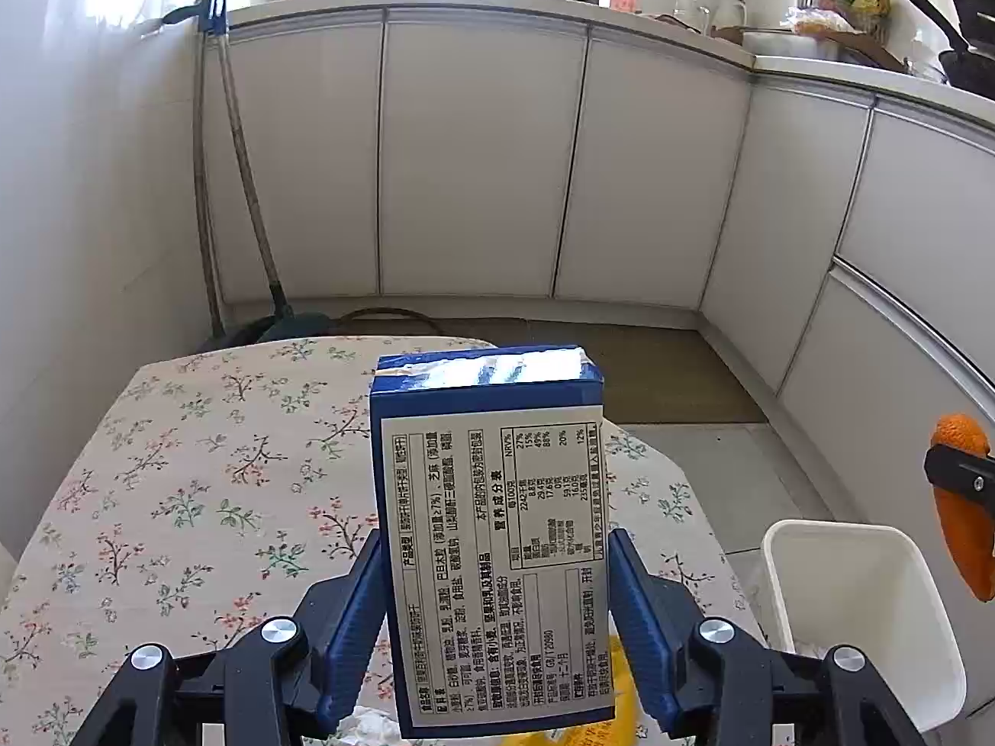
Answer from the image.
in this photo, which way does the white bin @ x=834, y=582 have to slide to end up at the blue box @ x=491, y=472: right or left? Left
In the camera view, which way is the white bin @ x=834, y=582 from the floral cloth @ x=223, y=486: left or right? Right
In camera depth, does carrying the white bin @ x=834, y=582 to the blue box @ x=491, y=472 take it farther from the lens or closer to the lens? Closer
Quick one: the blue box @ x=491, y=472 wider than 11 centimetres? No
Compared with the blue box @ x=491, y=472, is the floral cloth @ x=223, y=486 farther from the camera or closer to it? Farther
